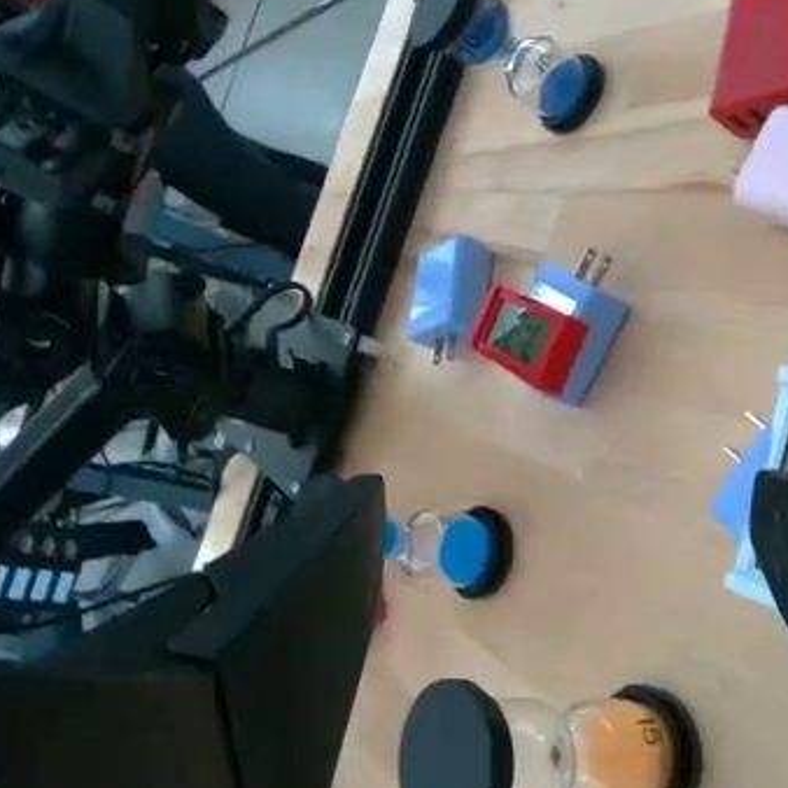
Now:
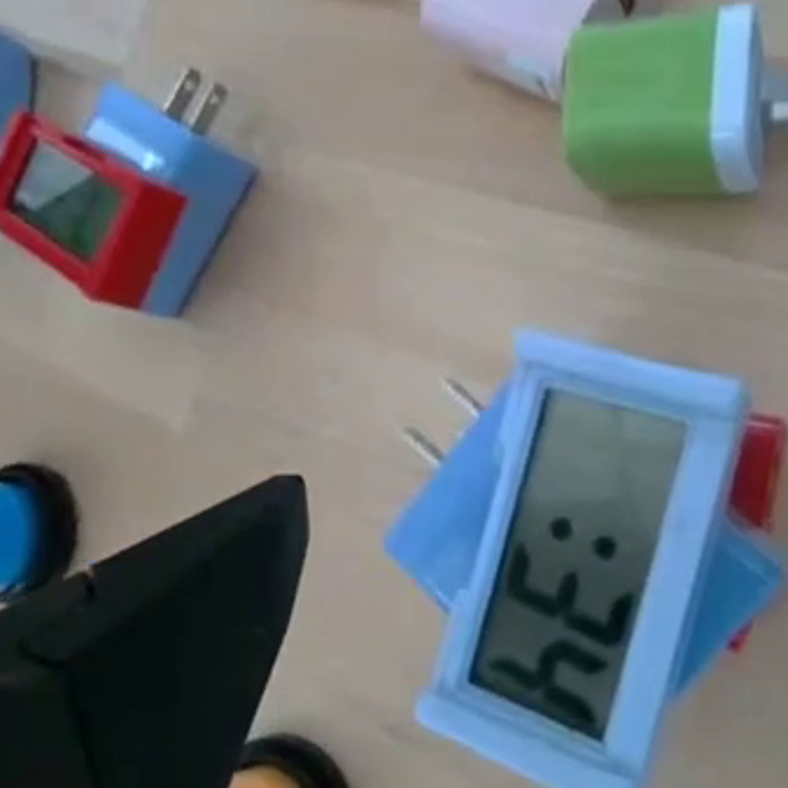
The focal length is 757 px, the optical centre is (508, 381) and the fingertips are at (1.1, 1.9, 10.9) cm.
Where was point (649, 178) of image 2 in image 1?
out of view
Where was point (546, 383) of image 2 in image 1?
out of view
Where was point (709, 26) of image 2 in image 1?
out of view
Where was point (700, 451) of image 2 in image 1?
out of view
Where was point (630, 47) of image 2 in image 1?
out of view
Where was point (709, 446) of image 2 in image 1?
out of view
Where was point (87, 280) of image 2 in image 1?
[531, 377]
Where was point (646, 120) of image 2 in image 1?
out of view
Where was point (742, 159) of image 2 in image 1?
out of view
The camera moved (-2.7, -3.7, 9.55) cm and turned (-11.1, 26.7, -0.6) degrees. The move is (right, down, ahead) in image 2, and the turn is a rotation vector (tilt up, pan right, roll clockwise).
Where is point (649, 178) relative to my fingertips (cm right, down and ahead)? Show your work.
Same point in image 1: out of view, so can't triangulate
Depth by eye: about 16.5 cm
Right of the camera = (x - centre x) * depth / focal length = (649 - 508) * 16.5 / 757 = 3.1 cm
Down from the camera = (y - centre y) * depth / focal length = (178 - 381) * 16.5 / 757 = -4.4 cm
From the fingertips = (right, down, depth) - fingertips = (3.1, -4.4, 16.5) - (1.1, 1.9, 10.9) = (2.0, -6.3, 5.6) cm
Between the fingers? no
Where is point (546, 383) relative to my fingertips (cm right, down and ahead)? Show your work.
Same point in image 1: out of view, so can't triangulate
Depth by eye: about 11.5 cm
Right of the camera = (x - centre x) * depth / focal length = (546 - 508) * 11.5 / 757 = 0.6 cm
Down from the camera = (y - centre y) * depth / focal length = (383 - 381) * 11.5 / 757 = 0.0 cm
From the fingertips = (right, down, depth) - fingertips = (0.6, 0.0, 11.5) - (1.1, 1.9, 10.9) = (-0.5, -1.9, 0.6) cm
Between the fingers? maybe
